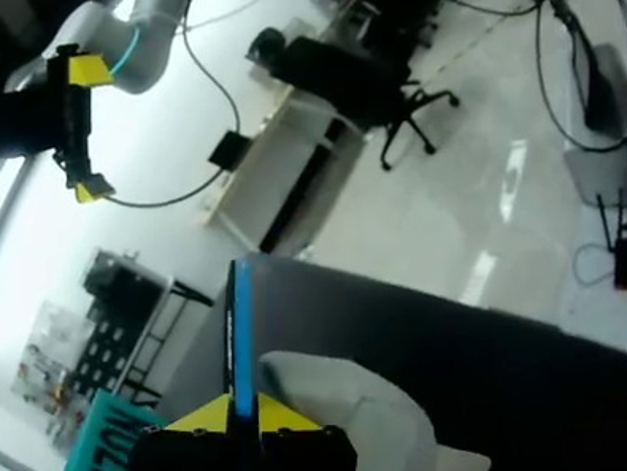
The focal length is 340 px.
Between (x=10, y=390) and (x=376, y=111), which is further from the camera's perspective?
(x=10, y=390)

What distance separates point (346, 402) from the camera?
11.4 cm

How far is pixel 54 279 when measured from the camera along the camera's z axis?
235.7 cm

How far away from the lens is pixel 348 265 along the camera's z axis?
194.9cm

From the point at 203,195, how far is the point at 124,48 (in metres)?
2.597

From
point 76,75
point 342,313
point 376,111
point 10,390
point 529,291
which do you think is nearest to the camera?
point 76,75

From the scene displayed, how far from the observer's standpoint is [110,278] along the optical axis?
222.1 cm

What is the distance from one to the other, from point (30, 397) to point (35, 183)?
7.285ft

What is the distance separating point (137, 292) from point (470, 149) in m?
2.458

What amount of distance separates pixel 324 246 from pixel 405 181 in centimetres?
74.3

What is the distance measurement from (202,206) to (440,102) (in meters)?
2.139

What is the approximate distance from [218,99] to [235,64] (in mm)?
439

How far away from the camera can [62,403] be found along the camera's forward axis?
90.96 inches

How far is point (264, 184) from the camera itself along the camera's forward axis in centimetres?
323.3

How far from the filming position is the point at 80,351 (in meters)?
2.182

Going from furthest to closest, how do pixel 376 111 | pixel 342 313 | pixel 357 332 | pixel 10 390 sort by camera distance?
pixel 10 390
pixel 376 111
pixel 342 313
pixel 357 332

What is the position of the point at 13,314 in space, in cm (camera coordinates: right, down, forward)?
(-282.2, 70.6, 217.7)

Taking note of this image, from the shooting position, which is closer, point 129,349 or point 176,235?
point 129,349

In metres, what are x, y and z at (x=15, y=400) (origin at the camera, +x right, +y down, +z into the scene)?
(-3.034, 1.694, 2.120)

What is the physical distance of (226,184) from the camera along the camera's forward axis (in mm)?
2558

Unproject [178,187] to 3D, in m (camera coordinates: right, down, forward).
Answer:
(-1.179, -0.442, 2.790)

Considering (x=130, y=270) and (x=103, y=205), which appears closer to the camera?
(x=130, y=270)

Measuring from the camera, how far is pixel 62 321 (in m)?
2.176
